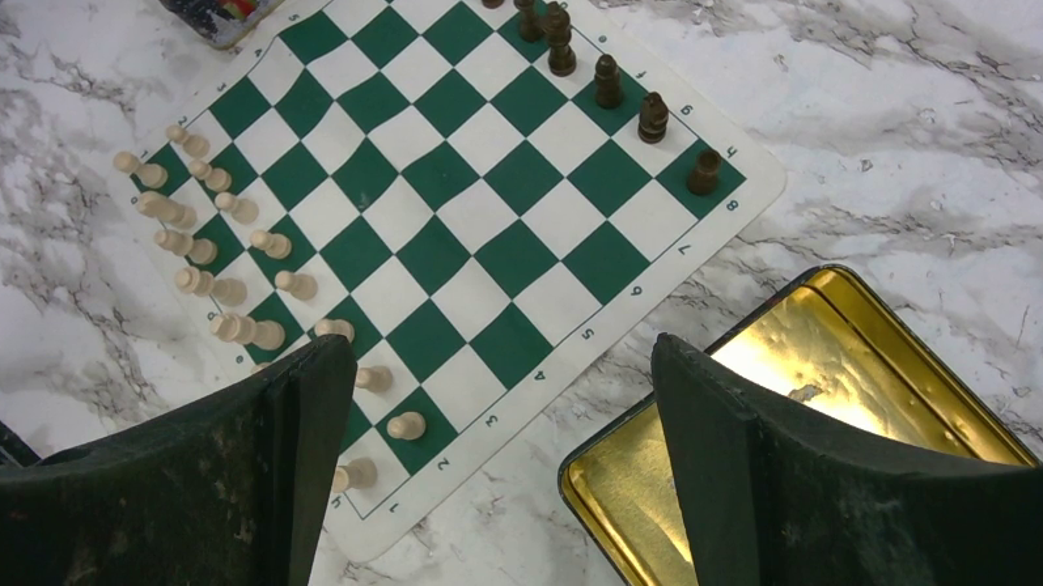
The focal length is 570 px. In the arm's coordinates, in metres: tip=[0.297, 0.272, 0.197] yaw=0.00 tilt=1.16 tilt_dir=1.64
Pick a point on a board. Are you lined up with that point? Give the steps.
Board: pixel (495, 226)
Spot straight below the gripper: (565, 396)
Error right in the picture ≈ -0.039 m
Error up in the picture ≈ 0.102 m
Picture right, in the arm's axes = (cos(yaw), sin(yaw)) = (cos(0.00), sin(0.00)) = (1.000, 0.000)
Picture up, in the arm's axes = (-sin(yaw), cos(yaw)) = (0.000, 1.000)
Move = error right × picture right + error up × picture up = -0.039 × (1.000, 0.000) + 0.102 × (0.000, 1.000) = (-0.039, 0.102) m
New position = tip + move = (0.297, 0.272) + (-0.039, 0.102) = (0.258, 0.374) m
Length of the move = √((-0.039)² + 0.102²) = 0.109 m
Lined up (within 0.02 m)? 0.109 ≥ 0.02, so no
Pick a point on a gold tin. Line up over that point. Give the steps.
Gold tin: pixel (823, 344)
Spot straight below the gripper: (565, 396)
Error right in the picture ≈ 0.138 m
Error up in the picture ≈ 0.024 m
Picture right, in the arm's axes = (cos(yaw), sin(yaw)) = (cos(0.00), sin(0.00)) = (1.000, 0.000)
Picture up, in the arm's axes = (-sin(yaw), cos(yaw)) = (0.000, 1.000)
Move = error right × picture right + error up × picture up = 0.138 × (1.000, 0.000) + 0.024 × (0.000, 1.000) = (0.138, 0.024) m
New position = tip + move = (0.297, 0.272) + (0.138, 0.024) = (0.435, 0.296) m
Length of the move = √(0.138² + 0.024²) = 0.140 m
Lined up to begin with (within 0.02 m)? 0.140 ≥ 0.02, so no
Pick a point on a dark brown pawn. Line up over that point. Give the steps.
Dark brown pawn: pixel (653, 109)
Spot straight below the gripper: (565, 396)
Error right in the picture ≈ 0.057 m
Error up in the picture ≈ 0.150 m
Picture right, in the arm's axes = (cos(yaw), sin(yaw)) = (cos(0.00), sin(0.00)) = (1.000, 0.000)
Picture up, in the arm's axes = (-sin(yaw), cos(yaw)) = (0.000, 1.000)
Move = error right × picture right + error up × picture up = 0.057 × (1.000, 0.000) + 0.150 × (0.000, 1.000) = (0.057, 0.150) m
New position = tip + move = (0.297, 0.272) + (0.057, 0.150) = (0.354, 0.422) m
Length of the move = √(0.057² + 0.150²) = 0.160 m
Lined up to begin with (within 0.02 m)? 0.160 ≥ 0.02, so no
